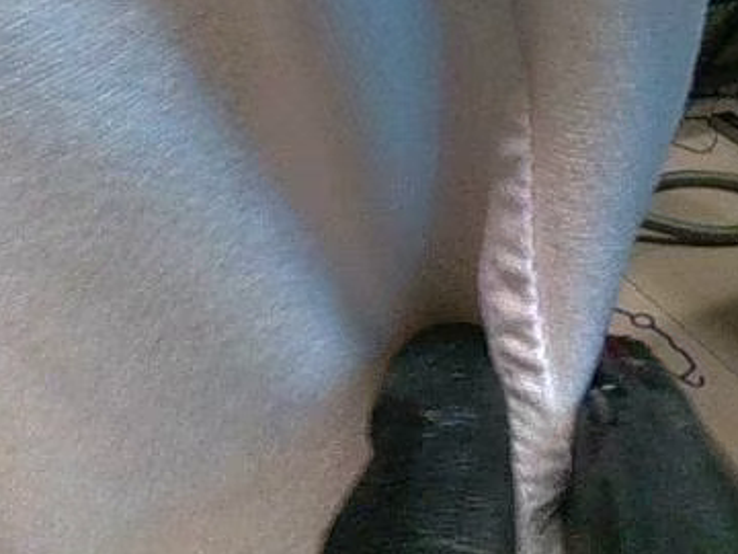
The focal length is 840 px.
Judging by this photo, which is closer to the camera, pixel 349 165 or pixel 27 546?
pixel 349 165

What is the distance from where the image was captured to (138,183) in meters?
0.08

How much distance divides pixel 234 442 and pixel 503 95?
5.0 cm

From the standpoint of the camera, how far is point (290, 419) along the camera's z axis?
0.303 feet

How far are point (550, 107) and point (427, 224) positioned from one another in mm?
18

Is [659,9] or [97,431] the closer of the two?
[659,9]

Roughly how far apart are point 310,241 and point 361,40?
0.067 feet

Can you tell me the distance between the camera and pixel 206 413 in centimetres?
9.5

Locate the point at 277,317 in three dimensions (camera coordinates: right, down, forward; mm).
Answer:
(-9, 4, 88)

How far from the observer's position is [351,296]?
0.283 ft

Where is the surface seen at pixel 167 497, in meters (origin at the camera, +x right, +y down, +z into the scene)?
(-0.024, 0.027, 0.103)

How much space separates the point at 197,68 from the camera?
0.08 meters

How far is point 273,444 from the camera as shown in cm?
9.5

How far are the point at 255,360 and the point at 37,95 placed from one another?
0.108 ft

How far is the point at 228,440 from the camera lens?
96 millimetres

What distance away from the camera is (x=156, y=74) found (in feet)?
0.26

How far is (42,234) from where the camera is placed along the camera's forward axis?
0.09 m

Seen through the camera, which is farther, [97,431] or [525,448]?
[97,431]

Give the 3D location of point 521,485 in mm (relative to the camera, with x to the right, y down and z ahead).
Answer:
(14, 19, 74)
